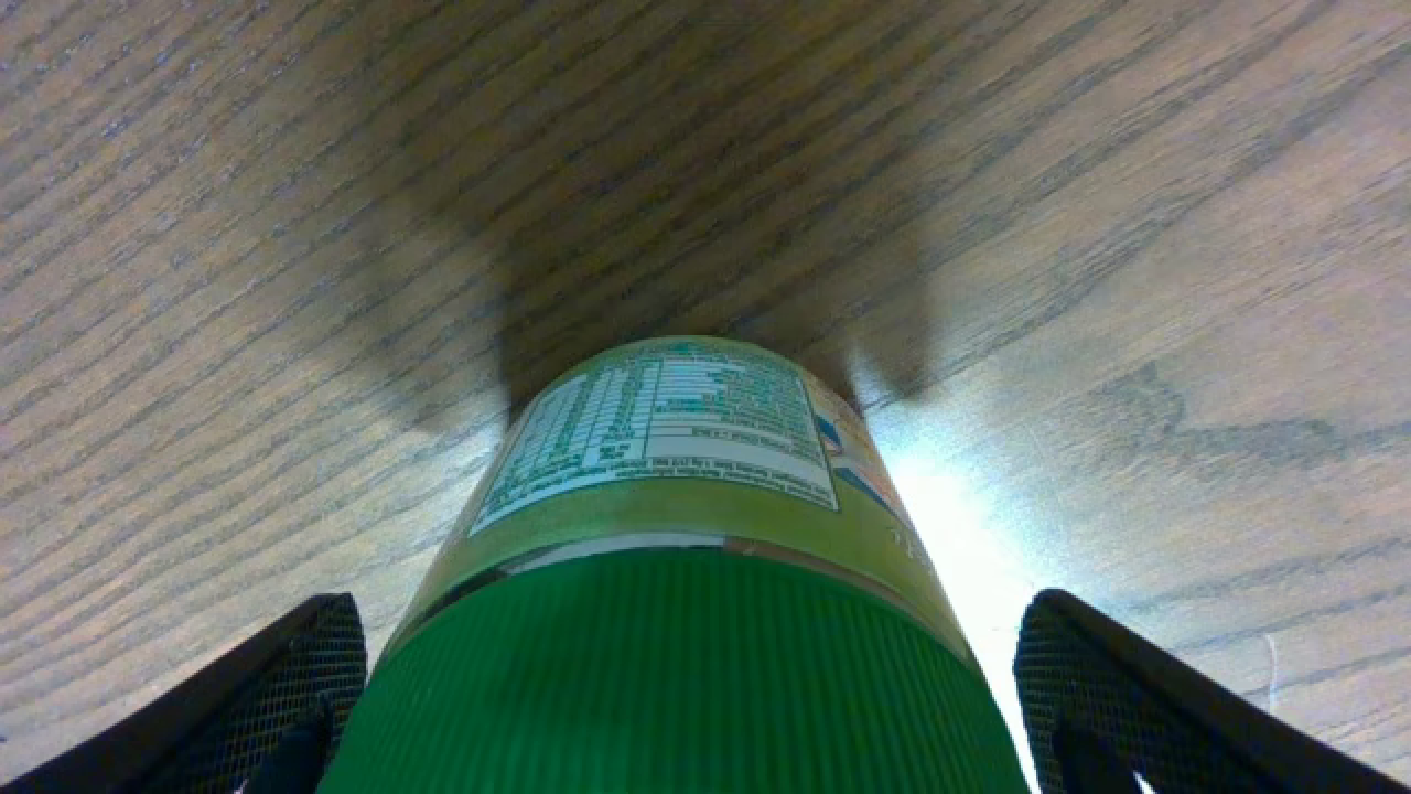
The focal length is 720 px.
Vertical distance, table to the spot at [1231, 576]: 0 millimetres
